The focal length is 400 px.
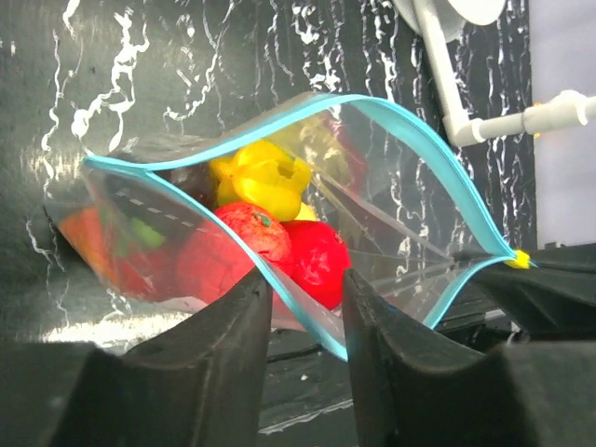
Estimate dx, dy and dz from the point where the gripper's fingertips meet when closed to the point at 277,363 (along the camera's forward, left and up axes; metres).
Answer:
(0.262, 0.023, -0.125)

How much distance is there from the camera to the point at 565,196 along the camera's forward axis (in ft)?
2.45

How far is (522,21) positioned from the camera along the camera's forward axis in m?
0.74

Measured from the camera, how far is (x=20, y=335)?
0.29 metres

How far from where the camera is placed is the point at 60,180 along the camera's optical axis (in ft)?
1.00

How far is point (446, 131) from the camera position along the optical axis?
574mm

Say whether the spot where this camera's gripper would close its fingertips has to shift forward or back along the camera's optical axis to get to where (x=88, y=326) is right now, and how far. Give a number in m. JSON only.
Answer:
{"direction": "forward", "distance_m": 0.164}

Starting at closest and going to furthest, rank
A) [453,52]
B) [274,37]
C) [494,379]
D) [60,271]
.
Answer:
[494,379], [60,271], [274,37], [453,52]

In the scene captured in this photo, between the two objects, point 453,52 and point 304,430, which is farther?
point 453,52

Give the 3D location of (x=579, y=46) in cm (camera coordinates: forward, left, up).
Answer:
(72.9, -52.7, 33.2)

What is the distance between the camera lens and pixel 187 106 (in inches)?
14.34

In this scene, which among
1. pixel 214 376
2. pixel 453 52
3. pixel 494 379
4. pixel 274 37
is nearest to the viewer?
pixel 494 379

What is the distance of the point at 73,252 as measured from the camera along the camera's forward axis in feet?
1.01

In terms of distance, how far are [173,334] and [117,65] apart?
0.32 meters

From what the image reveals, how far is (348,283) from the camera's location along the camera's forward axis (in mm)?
120

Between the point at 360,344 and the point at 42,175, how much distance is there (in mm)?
299

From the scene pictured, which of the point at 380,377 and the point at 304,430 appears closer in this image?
the point at 380,377

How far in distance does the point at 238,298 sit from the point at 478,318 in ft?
1.92

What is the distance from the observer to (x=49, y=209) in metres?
0.30

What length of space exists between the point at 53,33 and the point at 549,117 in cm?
50.6

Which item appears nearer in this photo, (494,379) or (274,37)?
(494,379)

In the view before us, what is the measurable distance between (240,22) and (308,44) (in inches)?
3.27

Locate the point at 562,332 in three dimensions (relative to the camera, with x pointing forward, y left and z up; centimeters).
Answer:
(23.1, -15.7, -6.5)

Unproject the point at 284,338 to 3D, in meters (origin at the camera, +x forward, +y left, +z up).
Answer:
(0.417, 0.014, -0.119)

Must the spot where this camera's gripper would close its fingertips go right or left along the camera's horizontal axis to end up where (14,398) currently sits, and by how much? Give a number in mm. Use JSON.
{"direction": "left", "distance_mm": 24}

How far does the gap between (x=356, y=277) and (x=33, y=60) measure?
0.31 metres

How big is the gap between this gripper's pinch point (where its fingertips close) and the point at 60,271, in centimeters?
23.8
